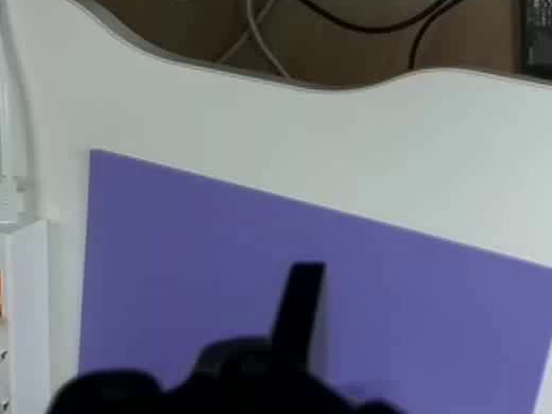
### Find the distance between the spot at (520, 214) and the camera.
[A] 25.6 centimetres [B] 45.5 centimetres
B

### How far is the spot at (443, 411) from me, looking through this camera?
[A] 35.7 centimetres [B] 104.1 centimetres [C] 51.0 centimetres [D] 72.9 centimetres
C

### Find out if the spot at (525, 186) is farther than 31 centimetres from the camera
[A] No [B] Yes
B

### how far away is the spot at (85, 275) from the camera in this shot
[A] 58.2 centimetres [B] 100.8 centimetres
A

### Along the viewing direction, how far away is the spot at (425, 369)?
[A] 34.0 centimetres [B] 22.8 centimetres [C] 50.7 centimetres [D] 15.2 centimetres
C

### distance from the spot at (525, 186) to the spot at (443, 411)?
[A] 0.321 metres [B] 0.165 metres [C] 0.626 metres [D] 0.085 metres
B

